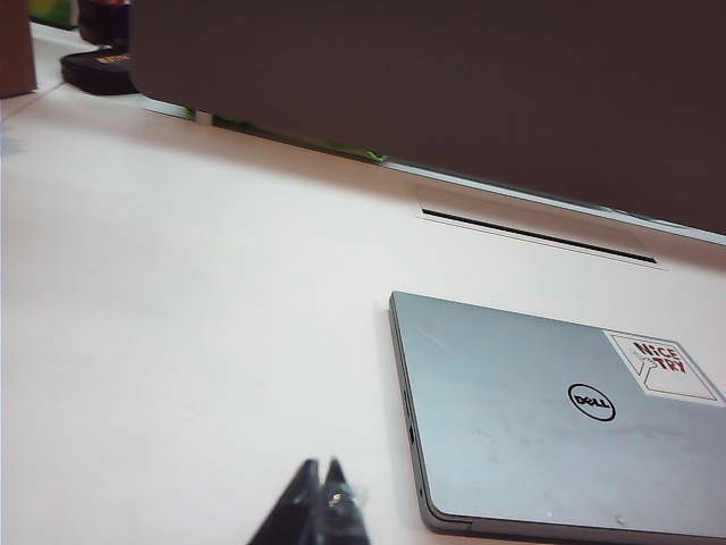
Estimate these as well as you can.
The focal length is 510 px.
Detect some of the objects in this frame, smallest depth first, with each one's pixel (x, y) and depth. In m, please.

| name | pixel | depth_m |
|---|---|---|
| silver Dell laptop | [520, 426] | 0.386 |
| dark brown panel | [17, 72] | 0.647 |
| dark brown panel | [619, 105] | 0.766 |

